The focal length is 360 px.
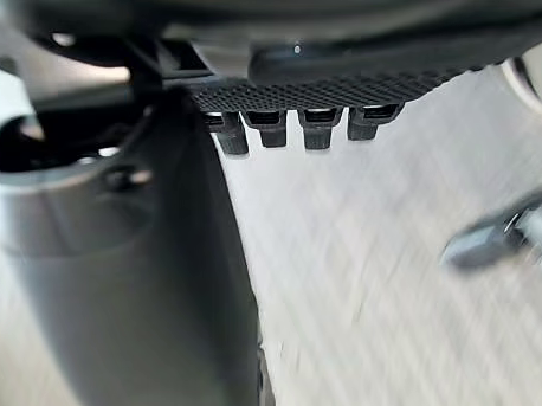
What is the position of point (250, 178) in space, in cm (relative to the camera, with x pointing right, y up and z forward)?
(-4.1, 4.8, 71.1)

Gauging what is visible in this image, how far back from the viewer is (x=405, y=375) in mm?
647

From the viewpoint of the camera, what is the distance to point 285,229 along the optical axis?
69.7cm

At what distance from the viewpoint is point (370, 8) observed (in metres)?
0.05

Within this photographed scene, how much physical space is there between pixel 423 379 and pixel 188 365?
2.338 feet

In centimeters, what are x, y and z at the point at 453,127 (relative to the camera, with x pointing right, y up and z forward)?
(29.7, 12.2, 56.8)

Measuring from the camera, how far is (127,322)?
0.06 meters

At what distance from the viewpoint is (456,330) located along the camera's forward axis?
605 millimetres

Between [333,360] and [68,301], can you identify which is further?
[333,360]

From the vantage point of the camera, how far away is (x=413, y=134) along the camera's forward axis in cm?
59.1

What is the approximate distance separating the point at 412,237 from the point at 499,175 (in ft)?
0.55

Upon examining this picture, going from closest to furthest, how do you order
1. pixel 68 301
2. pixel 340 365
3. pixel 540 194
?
pixel 68 301 → pixel 540 194 → pixel 340 365

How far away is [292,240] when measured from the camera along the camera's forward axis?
69.5 cm

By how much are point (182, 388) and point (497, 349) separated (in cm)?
69.5

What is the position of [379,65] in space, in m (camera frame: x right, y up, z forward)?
(0.019, 0.024, 0.062)

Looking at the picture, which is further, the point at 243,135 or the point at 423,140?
the point at 423,140

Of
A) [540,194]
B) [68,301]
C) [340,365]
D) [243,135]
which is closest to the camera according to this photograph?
[68,301]

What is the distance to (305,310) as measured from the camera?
2.308 feet

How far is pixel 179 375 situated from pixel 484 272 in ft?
2.11

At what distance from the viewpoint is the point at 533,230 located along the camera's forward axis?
0.51 meters

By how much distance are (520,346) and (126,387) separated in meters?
0.71

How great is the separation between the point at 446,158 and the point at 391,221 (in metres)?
0.14
